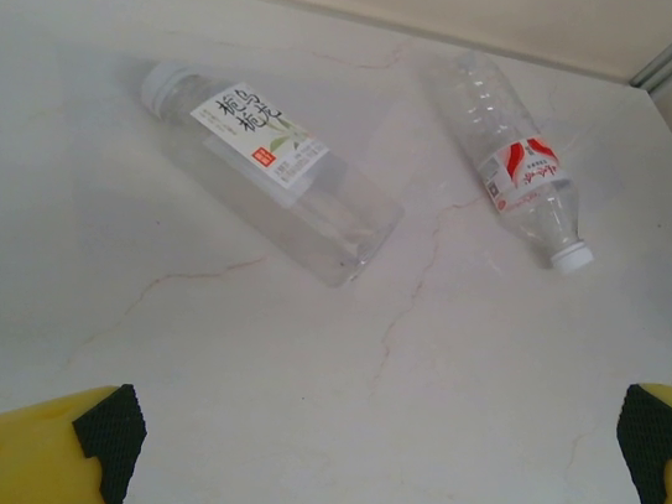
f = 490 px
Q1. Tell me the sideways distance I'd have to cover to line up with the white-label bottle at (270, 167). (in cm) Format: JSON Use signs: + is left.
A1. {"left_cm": 6.6}

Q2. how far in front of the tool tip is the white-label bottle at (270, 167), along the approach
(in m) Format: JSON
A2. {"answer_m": 0.227}

